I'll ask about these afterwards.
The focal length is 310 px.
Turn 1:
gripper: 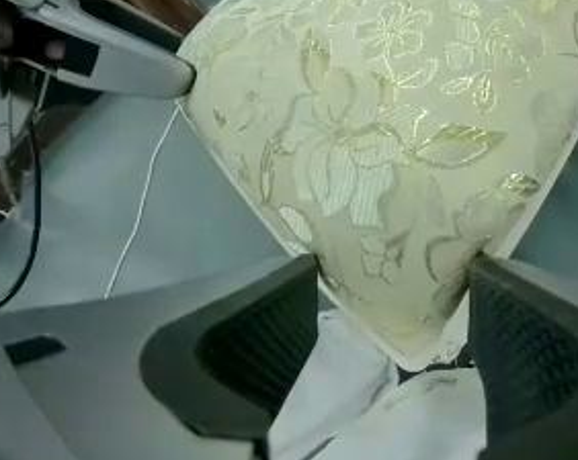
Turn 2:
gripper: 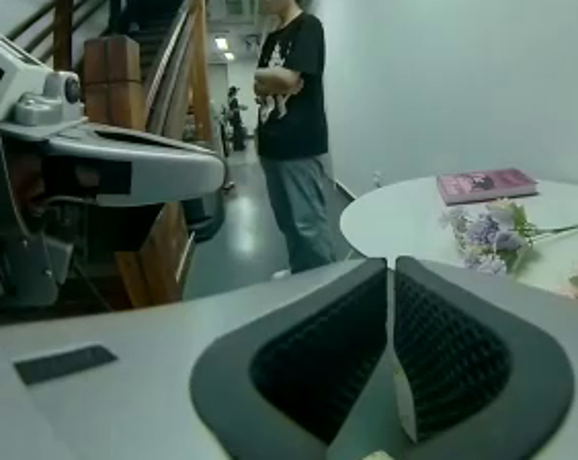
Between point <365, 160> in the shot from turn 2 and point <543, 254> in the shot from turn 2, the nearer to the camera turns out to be point <543, 254> in the shot from turn 2.
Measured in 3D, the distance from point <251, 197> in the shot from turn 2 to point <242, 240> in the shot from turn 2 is 1076 mm.
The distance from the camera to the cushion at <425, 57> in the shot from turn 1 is 93 mm.
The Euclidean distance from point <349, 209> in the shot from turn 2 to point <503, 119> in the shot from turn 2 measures 587 mm.
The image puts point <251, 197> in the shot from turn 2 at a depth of 3624 mm.
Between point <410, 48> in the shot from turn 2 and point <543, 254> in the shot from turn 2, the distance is 1256 mm.
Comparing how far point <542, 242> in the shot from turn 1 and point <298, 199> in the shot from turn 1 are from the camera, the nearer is point <298, 199> in the shot from turn 1.
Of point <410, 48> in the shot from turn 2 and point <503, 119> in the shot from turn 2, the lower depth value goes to point <503, 119> in the shot from turn 2.
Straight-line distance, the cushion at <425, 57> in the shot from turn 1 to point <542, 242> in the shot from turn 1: 495 mm.
